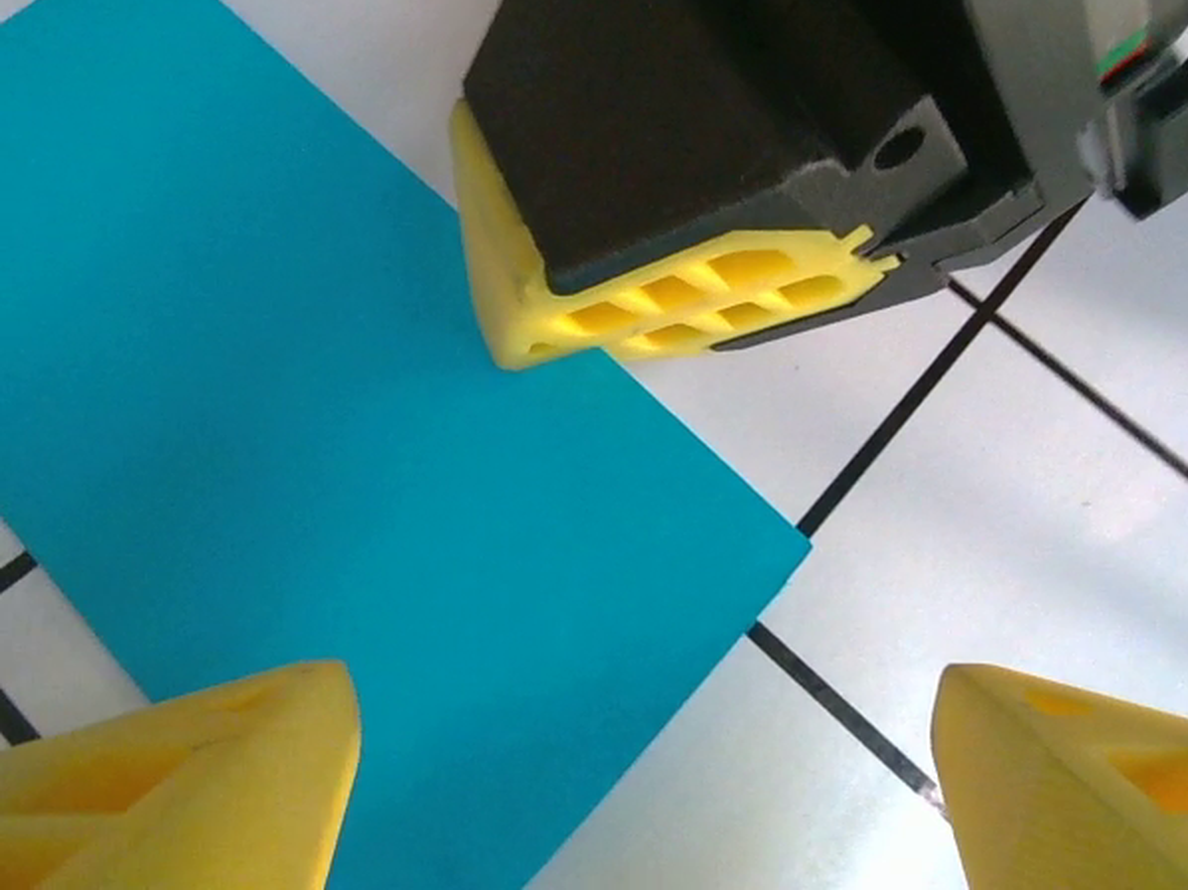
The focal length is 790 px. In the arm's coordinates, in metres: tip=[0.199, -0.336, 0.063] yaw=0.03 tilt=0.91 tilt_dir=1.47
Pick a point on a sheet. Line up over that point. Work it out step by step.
Sheet: at (298, 434)
Going straight down, the gripper lands at: (591, 730)
Offset right in the picture ≈ -0.057 m
Offset up in the picture ≈ 0.049 m
Picture right, in the arm's axes = (cos(yaw), sin(yaw)) = (cos(0.03), sin(0.03)) = (1.000, 0.030)
Picture up, in the arm's axes = (-sin(yaw), cos(yaw)) = (-0.030, 1.000)
Move = offset right × picture right + offset up × picture up = -0.057 × (1.000, 0.030) + 0.049 × (-0.030, 1.000) = (-0.058, 0.047) m
Goal = tip + move = (0.199, -0.336) + (-0.058, 0.047) = (0.141, -0.289) m
Distance to move = √((-0.058)² + 0.047²) = 0.075 m
Lined up before the move (within 0.02 m)? 0.075 ≥ 0.02, so no
